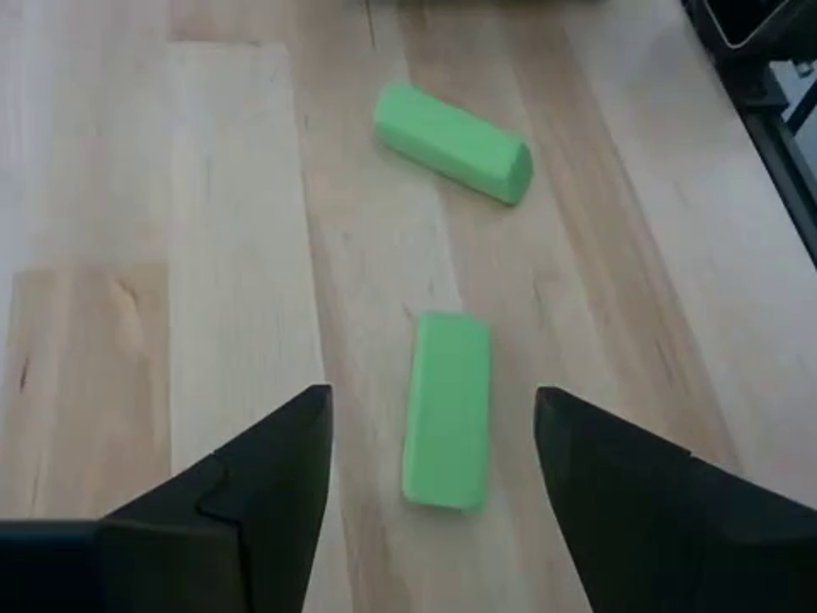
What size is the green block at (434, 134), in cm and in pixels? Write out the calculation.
True span ≈ 6.1 cm
Edges: (376, 107), (529, 178)
Span in the image = √((529 - 376)² + (178 - 107)²) = 169 px
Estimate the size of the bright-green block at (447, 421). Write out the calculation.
True span ≈ 5.8 cm
Edges: (442, 507), (455, 313)
Span in the image = √((455 - 442)² + (507 - 313)²) = 194 px
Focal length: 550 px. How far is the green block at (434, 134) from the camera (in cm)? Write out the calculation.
Distance from the camera = focal length · true span / span in the image = 550 · 6.1 / 169 = 19.9 cm
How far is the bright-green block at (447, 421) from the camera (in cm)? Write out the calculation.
Distance from the camera = focal length · true span / span in the image = 550 · 5.8 / 194 = 16.4 cm
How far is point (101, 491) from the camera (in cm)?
14.3
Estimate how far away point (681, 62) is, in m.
0.244
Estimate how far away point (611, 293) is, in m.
0.191
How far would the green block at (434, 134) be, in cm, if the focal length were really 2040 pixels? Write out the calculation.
Distance from the camera = focal length · true span / span in the image = 2040 · 6.1 / 169 = 73.6 cm
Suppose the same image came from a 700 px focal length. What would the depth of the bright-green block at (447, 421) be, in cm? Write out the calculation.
Distance from the camera = focal length · true span / span in the image = 700 · 5.8 / 194 = 20.9 cm
